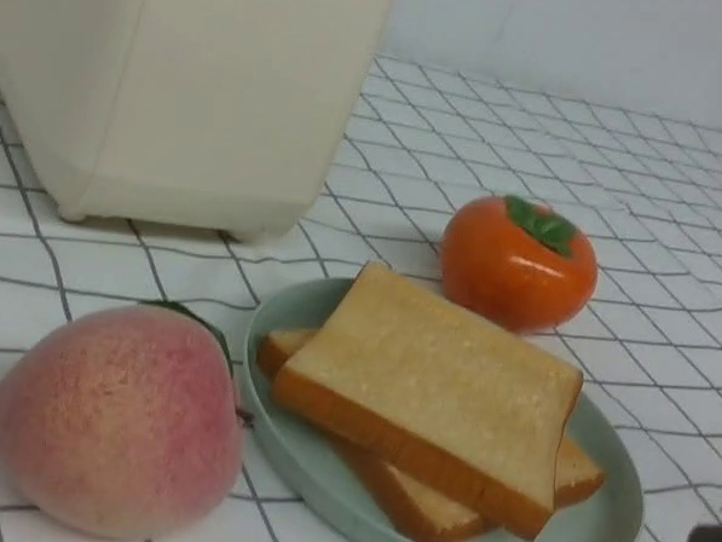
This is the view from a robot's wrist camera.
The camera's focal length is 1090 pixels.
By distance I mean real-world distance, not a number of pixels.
Query: distance between the spot at (529, 411) and the spot at (607, 165)?
Result: 49.6 cm
Query: Could you work out the distance between the spot at (688, 0) and the spot at (659, 70)?
Result: 6.9 cm
Query: Let me know the depth of the spot at (607, 165).
Result: 91.1 cm
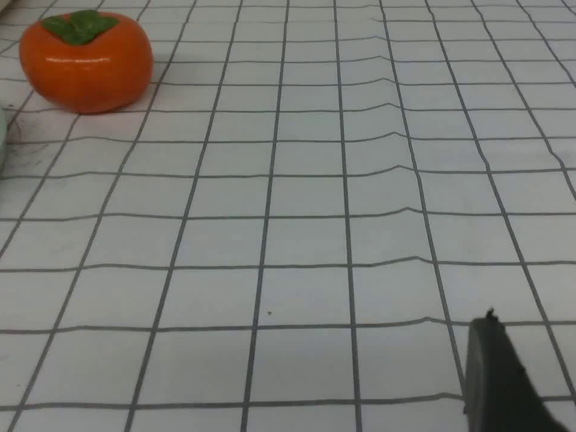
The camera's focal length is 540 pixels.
Query: distance between the spot at (206, 272) and the spot at (305, 21)?
Result: 33.0 cm
Query: Could you work out the distance between the spot at (33, 401) and the spot at (364, 304)?
Result: 15.9 cm
Query: Let me know the depth of the spot at (305, 21).
Result: 53.8 cm
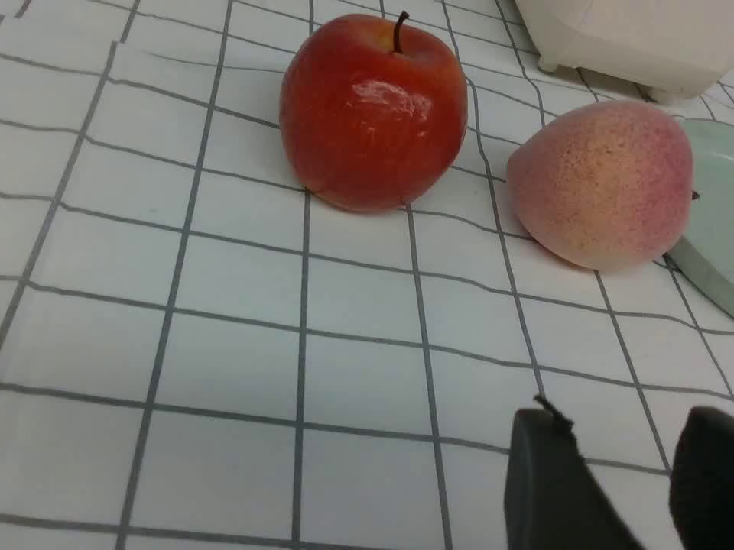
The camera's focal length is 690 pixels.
Query: distance between the spot at (421, 347) and the spot at (725, 235)?
Result: 21.7 cm
Query: Could you work out the distance between the spot at (215, 389) and the spot at (210, 258)?
Result: 5.7 cm
Query: Let me know the depth of the spot at (407, 514).
Result: 20.8 cm
